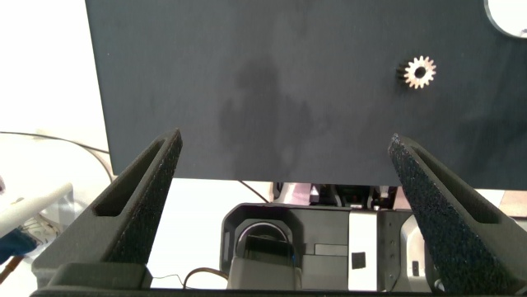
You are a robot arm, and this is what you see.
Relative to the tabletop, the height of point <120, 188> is three hundred eighteen millimetres.
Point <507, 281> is three hundred forty-one millimetres above the tabletop.
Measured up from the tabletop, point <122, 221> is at three hundred thirty-two millimetres.
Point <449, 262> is three hundred twenty-five millimetres above the tabletop.
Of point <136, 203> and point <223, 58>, point <223, 58> is lower.
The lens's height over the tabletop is three hundred ninety-four millimetres.
